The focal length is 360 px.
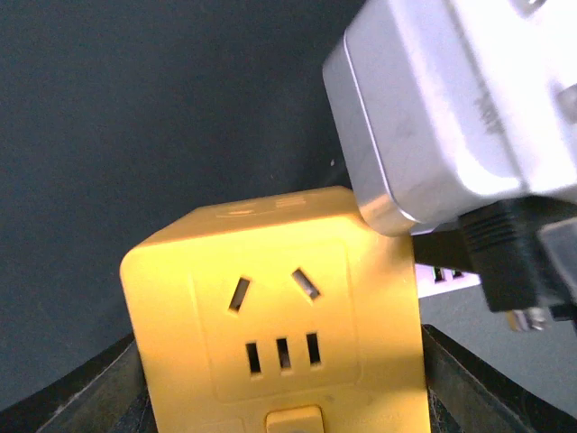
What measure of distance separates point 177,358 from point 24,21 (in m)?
0.228

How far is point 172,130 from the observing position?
0.659 feet

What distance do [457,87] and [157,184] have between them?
182 mm

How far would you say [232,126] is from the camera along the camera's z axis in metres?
0.201

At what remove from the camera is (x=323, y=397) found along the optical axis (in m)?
0.072

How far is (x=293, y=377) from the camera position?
0.071 meters

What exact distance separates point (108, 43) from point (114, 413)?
7.87 inches

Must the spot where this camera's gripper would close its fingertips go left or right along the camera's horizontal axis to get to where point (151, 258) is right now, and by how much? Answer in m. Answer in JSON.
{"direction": "left", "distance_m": 0.029}

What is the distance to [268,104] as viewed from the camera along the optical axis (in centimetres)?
20.1

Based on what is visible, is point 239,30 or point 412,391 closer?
point 412,391

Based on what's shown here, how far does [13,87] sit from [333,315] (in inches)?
9.06

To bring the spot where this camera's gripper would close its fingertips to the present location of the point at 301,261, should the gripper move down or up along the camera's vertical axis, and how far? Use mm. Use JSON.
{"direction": "up", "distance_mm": 25}

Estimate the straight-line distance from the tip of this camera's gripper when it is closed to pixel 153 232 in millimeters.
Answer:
135

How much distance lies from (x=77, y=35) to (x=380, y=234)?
0.218m

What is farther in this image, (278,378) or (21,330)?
(21,330)

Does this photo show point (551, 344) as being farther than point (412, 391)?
Yes

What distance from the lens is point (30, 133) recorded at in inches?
7.87

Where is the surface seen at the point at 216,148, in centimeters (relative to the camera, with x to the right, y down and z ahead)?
(-4.1, -4.0, 20.2)

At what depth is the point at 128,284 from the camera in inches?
2.81

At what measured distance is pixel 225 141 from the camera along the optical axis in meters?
0.202

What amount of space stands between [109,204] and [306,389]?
6.84 inches

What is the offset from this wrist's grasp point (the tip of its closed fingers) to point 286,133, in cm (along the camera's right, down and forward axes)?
(-0.2, -8.2, 10.6)

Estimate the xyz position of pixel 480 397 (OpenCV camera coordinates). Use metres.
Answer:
(0.036, 0.033, 0.065)

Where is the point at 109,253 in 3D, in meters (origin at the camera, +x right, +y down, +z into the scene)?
(-0.104, 0.019, 0.203)

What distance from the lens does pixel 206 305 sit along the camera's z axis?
6.9cm
